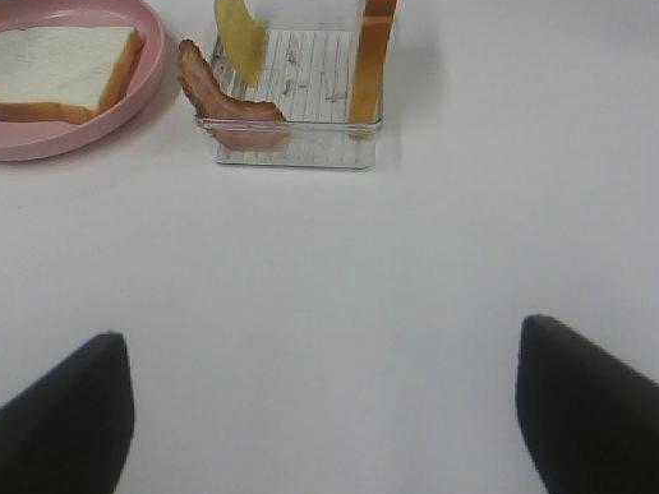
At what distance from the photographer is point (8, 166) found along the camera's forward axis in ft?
1.57

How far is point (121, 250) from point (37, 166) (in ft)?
0.37

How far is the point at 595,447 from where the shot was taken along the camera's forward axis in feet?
0.32

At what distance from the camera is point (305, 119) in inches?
19.90

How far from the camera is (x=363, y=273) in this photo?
41.8cm

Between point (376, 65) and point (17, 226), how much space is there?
0.27 meters

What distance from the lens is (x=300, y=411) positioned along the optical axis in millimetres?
365

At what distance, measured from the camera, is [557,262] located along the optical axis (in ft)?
1.38

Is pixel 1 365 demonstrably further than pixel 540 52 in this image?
No

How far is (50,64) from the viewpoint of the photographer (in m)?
0.51

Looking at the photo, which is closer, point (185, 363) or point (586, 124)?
point (185, 363)

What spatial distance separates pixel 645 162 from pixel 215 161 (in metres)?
0.32

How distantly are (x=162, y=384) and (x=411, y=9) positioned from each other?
40.9 centimetres

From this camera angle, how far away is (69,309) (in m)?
0.41

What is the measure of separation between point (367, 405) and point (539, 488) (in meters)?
0.10

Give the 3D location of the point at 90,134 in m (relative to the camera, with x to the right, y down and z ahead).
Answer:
(-0.179, -0.084, 0.471)

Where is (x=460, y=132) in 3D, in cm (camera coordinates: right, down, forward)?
(10.2, -8.9, 49.4)

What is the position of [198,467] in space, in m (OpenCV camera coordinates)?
(-0.069, 0.117, 0.348)

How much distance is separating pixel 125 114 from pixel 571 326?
0.35 meters

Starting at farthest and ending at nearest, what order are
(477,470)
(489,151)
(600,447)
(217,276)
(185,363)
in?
(489,151) → (217,276) → (185,363) → (477,470) → (600,447)

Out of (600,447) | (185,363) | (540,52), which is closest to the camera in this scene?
(600,447)

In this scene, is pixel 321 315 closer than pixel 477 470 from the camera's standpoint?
No

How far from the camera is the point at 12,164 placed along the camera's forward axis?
480 millimetres
